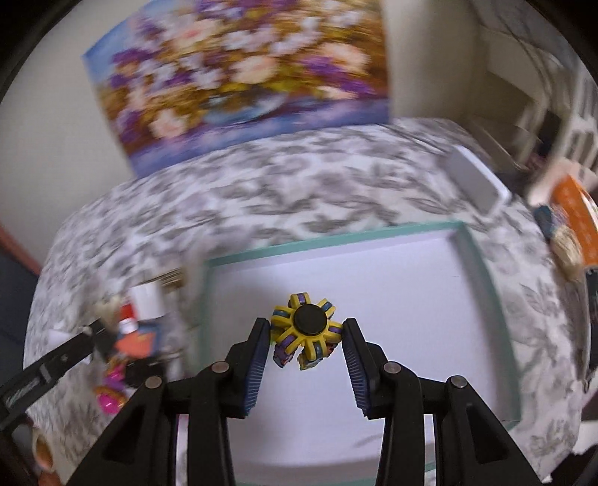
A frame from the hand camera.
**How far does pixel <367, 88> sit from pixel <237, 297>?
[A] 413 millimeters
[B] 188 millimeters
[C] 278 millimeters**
[A] 413 millimeters

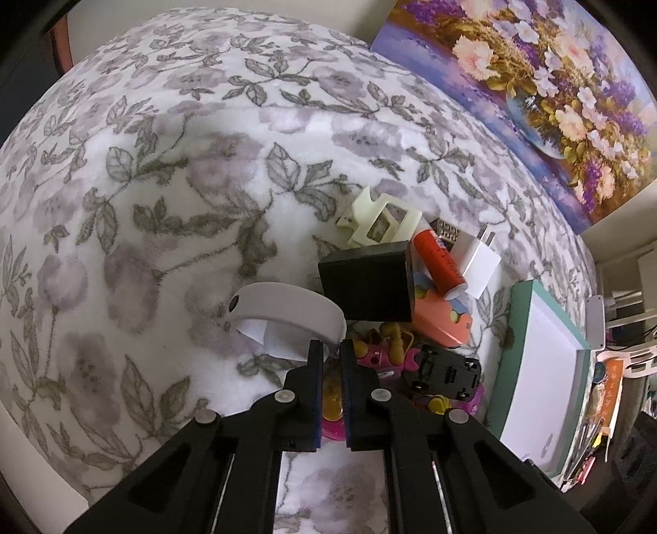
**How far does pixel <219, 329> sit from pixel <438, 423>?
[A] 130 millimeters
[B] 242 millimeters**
[A] 130 millimeters

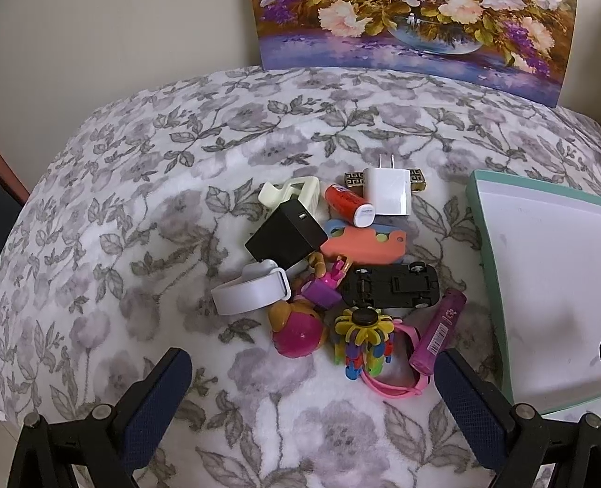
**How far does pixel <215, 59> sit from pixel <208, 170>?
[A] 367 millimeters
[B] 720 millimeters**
[A] 367 millimeters

